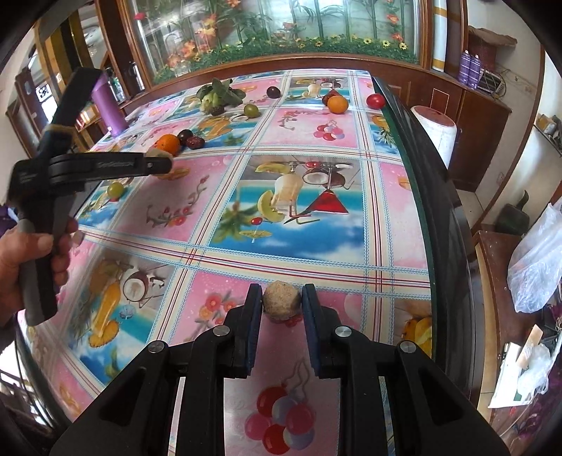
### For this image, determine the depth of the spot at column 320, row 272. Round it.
Somewhere near 6 inches.

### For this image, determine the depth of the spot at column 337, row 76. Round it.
Somewhere near 14 inches.

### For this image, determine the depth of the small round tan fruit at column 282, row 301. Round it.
Somewhere near 4 inches.

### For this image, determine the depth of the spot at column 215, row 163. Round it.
Somewhere near 10 inches.

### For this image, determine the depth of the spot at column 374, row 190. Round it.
Somewhere near 7 inches.

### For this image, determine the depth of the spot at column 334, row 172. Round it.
Somewhere near 8 inches.

